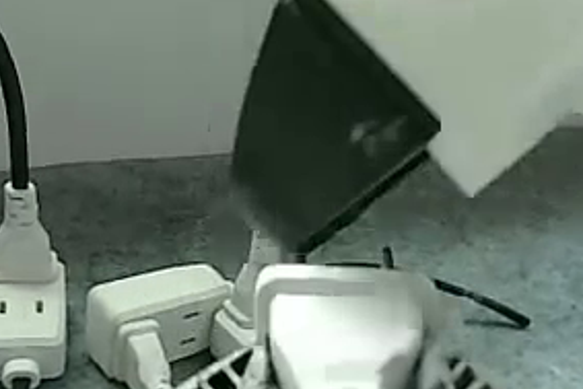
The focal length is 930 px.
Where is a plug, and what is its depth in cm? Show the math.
Position in the image: (23, 276)
Opposite edges: (20, 190), (20, 359)
Span in the image = 359 − 190 = 169 px
Actual span ≈ 5.6 cm
Distance from the camera = focal length × actual span ÷ span in the image = 930 × 5.6 ÷ 169 = 30.8 cm
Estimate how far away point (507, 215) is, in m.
0.48
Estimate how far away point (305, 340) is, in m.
0.12
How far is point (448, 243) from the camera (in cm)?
44.4
